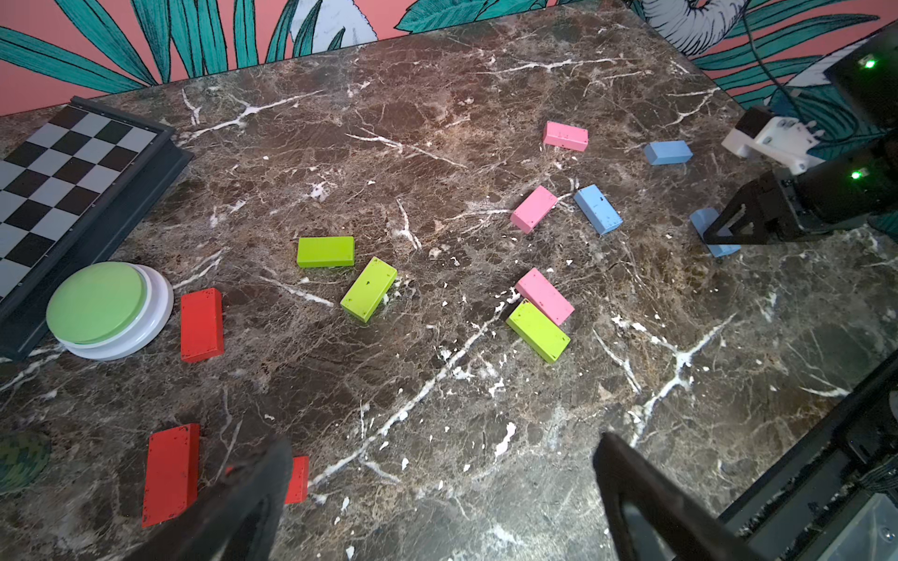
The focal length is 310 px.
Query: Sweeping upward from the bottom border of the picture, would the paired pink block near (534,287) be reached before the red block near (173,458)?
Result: no
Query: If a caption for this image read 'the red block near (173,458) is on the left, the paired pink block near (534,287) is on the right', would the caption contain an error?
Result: no
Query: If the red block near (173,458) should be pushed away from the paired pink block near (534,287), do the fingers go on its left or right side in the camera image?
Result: right
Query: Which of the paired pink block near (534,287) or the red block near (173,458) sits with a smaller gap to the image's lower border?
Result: the red block
